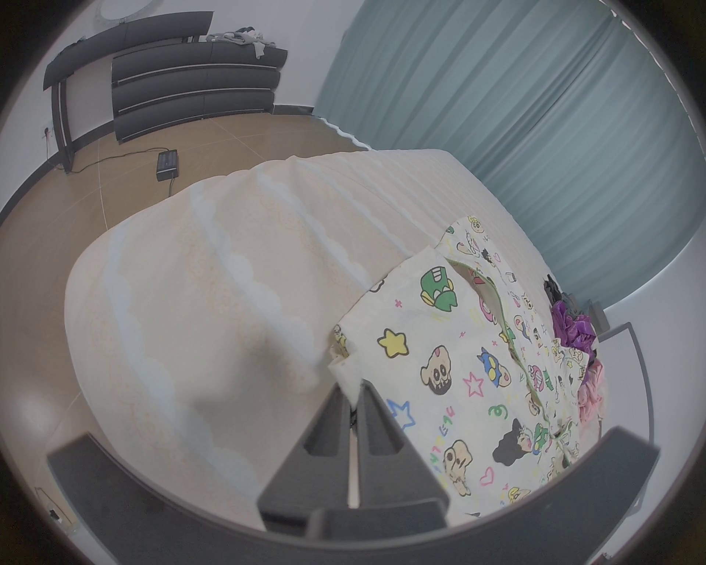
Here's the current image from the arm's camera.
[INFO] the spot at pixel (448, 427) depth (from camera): 0.103m
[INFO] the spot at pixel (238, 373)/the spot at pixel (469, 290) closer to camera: The spot at pixel (238, 373)
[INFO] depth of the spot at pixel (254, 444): 0.071m
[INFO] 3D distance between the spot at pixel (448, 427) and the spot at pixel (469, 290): 0.128m
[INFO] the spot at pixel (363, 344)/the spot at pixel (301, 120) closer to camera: The spot at pixel (363, 344)
